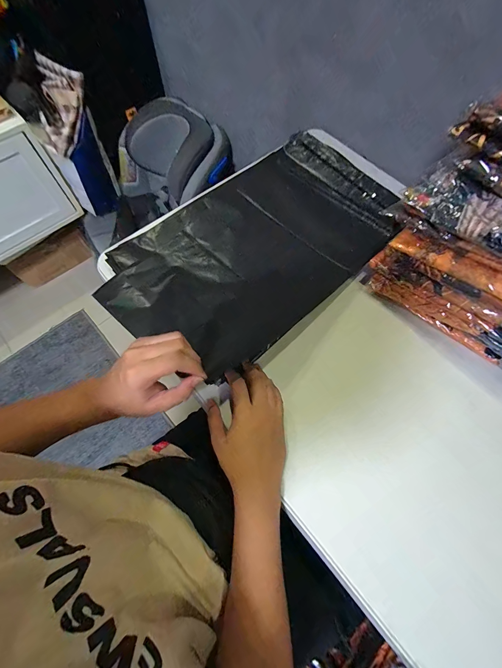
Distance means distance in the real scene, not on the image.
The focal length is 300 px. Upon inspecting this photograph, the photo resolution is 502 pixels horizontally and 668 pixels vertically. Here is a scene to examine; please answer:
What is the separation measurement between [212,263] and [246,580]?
0.443 metres

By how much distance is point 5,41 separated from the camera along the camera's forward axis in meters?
0.874

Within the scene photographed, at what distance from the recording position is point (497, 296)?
387mm

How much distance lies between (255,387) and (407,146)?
0.655m

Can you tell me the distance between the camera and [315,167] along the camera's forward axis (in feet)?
2.006

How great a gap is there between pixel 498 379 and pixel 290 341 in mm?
338

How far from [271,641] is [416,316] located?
0.477 m

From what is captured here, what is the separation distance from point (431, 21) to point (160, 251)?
2.115ft

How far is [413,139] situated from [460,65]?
12.9 centimetres

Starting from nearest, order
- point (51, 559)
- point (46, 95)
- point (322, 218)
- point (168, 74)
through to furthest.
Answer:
point (51, 559) < point (322, 218) < point (46, 95) < point (168, 74)

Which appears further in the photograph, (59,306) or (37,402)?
(59,306)

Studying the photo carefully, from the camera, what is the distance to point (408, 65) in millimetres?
598

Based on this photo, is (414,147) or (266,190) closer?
(266,190)

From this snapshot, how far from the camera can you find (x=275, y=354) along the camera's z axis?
1.593ft

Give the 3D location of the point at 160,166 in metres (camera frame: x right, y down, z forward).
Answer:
(-0.344, -0.635, 1.142)

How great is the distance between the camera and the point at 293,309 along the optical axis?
1.645 feet

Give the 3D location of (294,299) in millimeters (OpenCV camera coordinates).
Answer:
(72, -58, 503)

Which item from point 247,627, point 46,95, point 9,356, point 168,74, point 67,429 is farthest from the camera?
point 9,356

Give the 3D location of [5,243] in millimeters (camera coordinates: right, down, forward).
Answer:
(-864, -320, 1063)

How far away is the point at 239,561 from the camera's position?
34.3 centimetres

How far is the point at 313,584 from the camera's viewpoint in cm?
56.2

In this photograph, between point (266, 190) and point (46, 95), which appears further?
point (46, 95)

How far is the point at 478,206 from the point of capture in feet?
1.153
